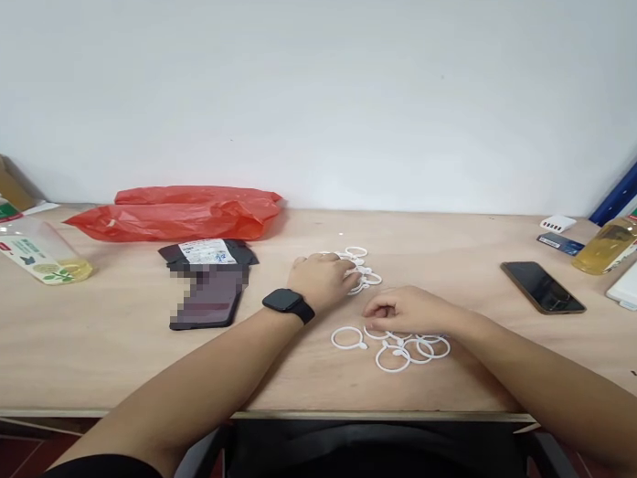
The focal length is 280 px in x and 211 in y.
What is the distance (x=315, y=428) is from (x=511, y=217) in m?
0.75

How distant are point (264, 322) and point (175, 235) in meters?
0.38

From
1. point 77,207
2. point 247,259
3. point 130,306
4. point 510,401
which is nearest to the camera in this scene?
point 510,401

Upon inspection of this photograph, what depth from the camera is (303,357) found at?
35.1 centimetres

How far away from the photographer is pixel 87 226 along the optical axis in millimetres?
656

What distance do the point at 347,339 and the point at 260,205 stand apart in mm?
431

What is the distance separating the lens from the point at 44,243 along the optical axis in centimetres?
50.8

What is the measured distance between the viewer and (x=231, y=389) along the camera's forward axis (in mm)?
282

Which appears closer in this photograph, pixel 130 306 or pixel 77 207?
pixel 130 306

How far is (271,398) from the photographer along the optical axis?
0.30 metres

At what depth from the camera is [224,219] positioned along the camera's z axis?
619mm

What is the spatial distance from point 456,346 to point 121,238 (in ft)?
2.25

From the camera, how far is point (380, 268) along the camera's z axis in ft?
1.72

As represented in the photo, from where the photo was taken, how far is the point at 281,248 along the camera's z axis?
23.68 inches

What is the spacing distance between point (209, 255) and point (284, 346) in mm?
311

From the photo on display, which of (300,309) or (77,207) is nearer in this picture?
(300,309)

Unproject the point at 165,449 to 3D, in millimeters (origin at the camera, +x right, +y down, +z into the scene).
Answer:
(-126, 232, 234)

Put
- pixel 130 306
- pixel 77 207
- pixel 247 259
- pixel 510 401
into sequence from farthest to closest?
pixel 77 207
pixel 247 259
pixel 130 306
pixel 510 401

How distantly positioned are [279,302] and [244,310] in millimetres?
114

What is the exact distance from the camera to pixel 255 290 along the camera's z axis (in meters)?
0.49

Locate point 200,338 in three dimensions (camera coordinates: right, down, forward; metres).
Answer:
(-0.159, 0.183, 0.403)

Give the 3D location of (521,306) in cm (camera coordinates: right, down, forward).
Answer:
(33.2, 14.6, 40.5)
